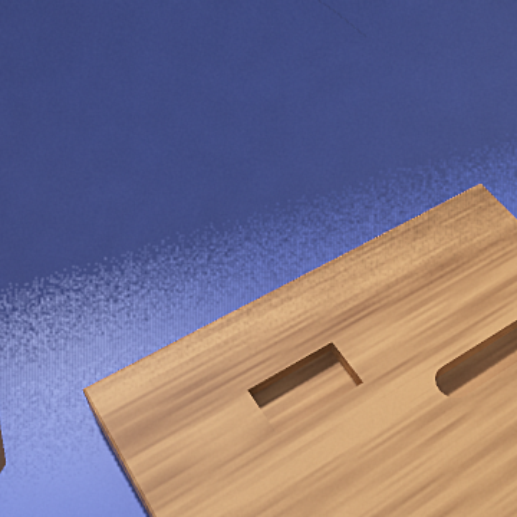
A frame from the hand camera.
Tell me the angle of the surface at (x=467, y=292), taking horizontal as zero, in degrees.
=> 0°.
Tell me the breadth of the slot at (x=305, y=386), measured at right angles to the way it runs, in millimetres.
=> 11 mm.
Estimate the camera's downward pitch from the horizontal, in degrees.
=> 54°.
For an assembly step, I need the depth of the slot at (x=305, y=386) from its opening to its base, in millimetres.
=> 4 mm.
